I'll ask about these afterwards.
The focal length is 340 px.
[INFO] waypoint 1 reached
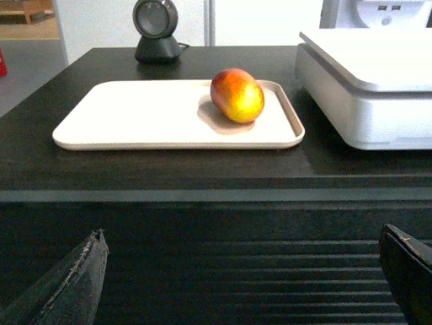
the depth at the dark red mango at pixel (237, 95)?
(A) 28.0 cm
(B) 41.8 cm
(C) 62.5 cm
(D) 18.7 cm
B
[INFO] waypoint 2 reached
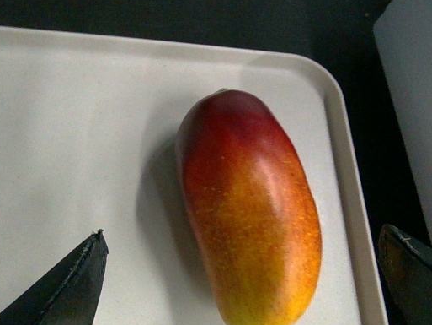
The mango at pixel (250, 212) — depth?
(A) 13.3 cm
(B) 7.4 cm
A
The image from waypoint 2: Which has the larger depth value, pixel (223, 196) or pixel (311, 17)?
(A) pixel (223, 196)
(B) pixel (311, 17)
B
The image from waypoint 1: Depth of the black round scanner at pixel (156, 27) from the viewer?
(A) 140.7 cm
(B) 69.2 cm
B
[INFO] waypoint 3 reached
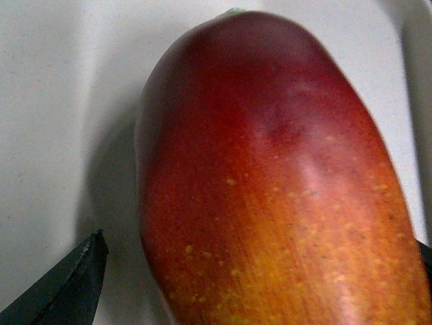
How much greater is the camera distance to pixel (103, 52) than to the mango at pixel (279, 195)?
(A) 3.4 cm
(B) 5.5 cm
B
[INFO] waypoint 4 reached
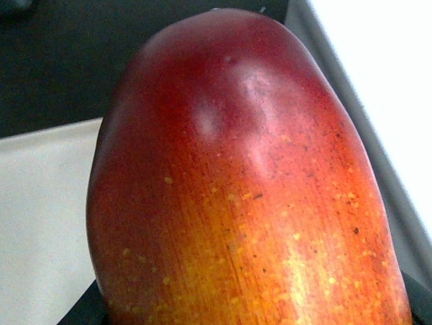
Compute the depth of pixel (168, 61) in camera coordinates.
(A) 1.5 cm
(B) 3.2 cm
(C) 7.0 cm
C
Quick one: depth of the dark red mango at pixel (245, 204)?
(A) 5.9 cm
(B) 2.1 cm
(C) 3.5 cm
A
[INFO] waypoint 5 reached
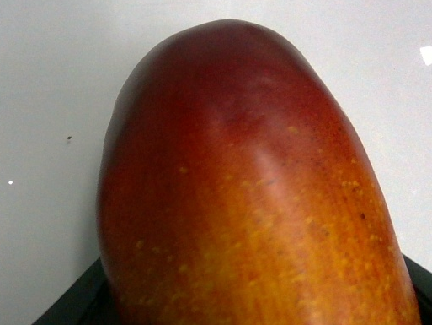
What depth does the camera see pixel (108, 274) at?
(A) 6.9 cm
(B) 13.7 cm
A
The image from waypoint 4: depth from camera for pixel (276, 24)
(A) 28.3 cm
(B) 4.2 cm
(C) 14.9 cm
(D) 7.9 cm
D
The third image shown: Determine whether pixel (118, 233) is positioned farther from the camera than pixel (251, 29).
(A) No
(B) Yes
B
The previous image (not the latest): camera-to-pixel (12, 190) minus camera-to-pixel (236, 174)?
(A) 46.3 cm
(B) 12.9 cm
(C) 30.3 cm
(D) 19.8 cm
D
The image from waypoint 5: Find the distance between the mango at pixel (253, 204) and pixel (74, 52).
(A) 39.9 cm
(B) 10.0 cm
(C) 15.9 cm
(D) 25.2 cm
B
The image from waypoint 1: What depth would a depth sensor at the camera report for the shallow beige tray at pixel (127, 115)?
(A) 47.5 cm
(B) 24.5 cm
A
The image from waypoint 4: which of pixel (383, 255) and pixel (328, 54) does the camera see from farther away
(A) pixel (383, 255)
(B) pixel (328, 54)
B
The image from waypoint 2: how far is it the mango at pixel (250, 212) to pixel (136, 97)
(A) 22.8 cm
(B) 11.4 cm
B
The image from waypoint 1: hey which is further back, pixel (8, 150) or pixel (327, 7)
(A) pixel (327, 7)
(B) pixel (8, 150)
A
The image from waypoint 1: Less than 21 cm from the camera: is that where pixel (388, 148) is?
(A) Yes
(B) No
B
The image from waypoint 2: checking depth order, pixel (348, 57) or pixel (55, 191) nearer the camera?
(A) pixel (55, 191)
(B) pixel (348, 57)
A
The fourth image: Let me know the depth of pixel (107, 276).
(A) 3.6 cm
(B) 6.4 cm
B
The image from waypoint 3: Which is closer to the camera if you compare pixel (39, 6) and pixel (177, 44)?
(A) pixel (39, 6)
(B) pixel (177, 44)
B
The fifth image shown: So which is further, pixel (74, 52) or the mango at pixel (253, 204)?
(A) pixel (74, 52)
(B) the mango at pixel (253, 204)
A
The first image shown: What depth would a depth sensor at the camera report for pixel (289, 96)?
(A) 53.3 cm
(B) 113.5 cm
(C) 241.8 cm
A
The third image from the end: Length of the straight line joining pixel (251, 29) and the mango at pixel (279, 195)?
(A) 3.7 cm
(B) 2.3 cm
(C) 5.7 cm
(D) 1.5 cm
A
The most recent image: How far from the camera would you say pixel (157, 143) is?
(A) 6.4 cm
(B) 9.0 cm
A
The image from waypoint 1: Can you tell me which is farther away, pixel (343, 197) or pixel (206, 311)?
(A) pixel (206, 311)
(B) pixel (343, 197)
A
